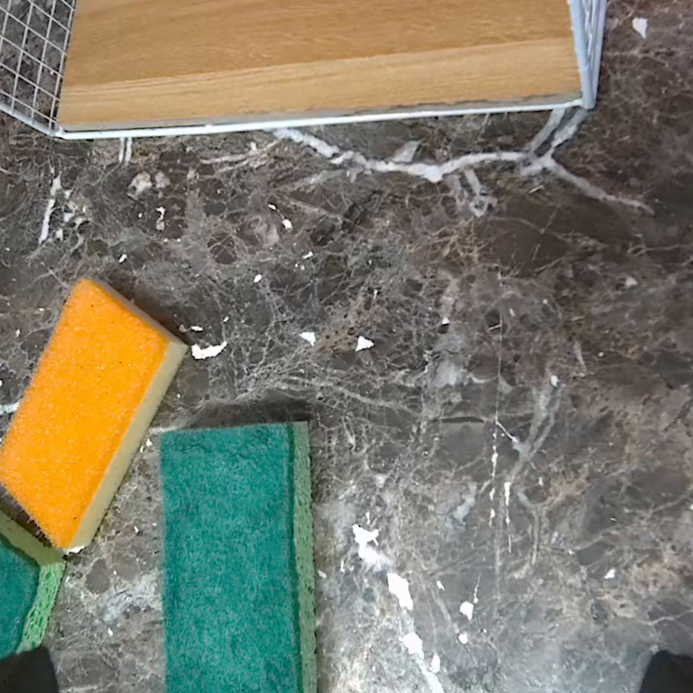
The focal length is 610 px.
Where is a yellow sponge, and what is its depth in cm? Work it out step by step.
Pixel: (106, 370)
Opposite edges: (33, 518), (135, 308)
Size in pixels = sqrt((135 - 33)**2 + (518 - 308)**2) = 233 px
Actual size ~ 11.9 cm
Depth = focal length * actual size / size in pixels = 610 * 11.9 / 233 = 31.2 cm
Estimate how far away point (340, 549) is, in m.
0.27
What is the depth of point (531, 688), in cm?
23.4
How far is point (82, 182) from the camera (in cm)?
36.5
